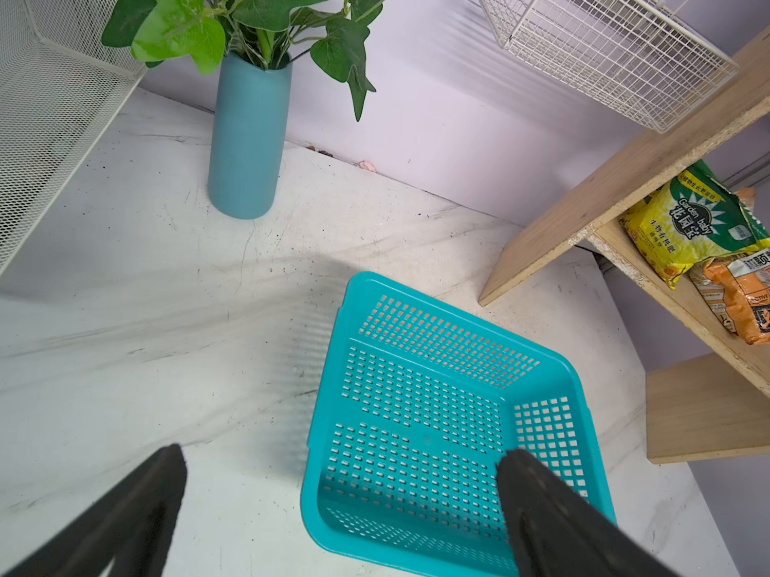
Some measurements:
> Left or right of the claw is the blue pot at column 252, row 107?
left
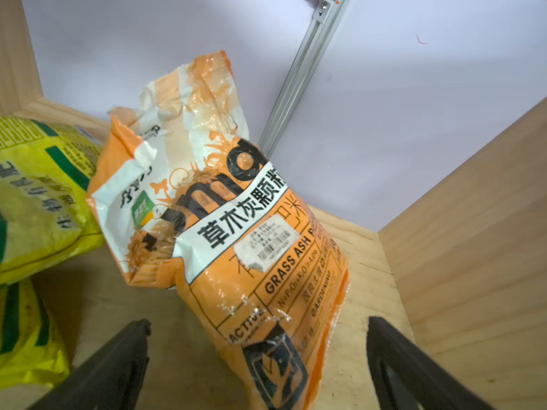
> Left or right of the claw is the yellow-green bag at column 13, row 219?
left
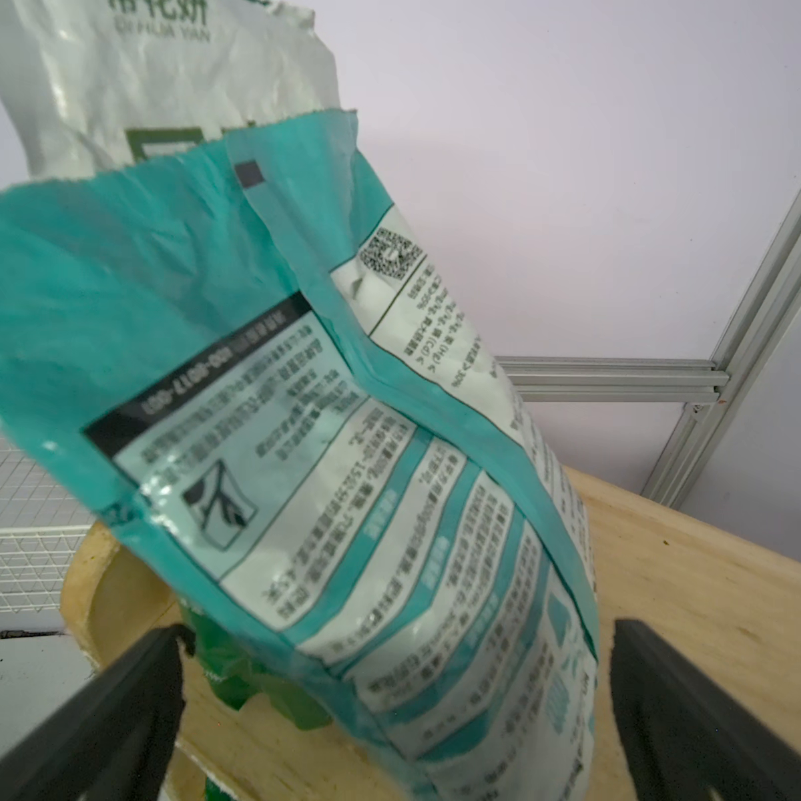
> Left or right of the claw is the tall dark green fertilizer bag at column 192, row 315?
left
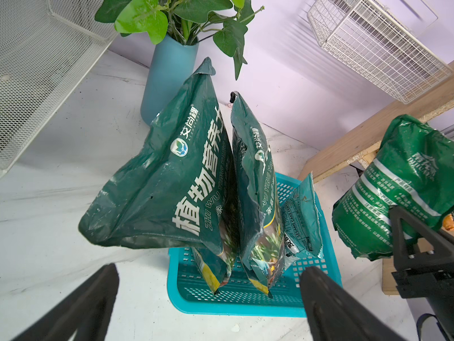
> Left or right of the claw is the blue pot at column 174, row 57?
left
